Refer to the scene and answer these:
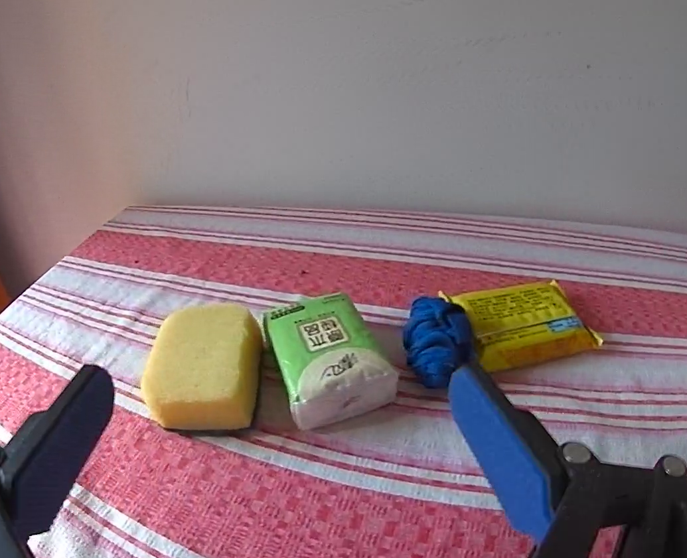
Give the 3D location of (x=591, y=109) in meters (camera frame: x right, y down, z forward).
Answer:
(0.215, -0.135, 0.276)

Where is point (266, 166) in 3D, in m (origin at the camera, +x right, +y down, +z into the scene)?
(-0.072, -0.107, 0.372)

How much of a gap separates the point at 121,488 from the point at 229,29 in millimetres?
354

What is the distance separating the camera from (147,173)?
15.94 inches

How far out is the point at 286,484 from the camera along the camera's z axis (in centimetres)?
15.9

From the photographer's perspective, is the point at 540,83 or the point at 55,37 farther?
the point at 55,37

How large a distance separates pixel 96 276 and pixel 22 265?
471 millimetres

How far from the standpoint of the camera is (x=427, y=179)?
0.348 meters

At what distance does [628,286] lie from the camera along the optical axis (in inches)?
9.78

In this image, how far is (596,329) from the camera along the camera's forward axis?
219mm

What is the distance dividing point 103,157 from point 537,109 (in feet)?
1.514

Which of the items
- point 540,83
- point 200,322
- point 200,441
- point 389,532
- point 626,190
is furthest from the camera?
point 626,190

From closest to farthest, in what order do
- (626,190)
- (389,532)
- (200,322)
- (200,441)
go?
(389,532) < (200,441) < (200,322) < (626,190)

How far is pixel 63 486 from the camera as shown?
6.6 cm

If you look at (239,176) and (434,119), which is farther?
(239,176)

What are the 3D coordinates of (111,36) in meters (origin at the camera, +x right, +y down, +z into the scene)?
(-0.233, -0.252, 0.316)

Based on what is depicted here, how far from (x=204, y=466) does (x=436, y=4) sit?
34.2cm

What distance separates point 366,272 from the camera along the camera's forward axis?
0.285 meters

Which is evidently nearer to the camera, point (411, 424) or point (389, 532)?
point (389, 532)

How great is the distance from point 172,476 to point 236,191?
0.980 feet

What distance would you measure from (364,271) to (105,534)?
8.98 inches

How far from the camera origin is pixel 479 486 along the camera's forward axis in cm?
15.2

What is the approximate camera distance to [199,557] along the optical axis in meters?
0.127
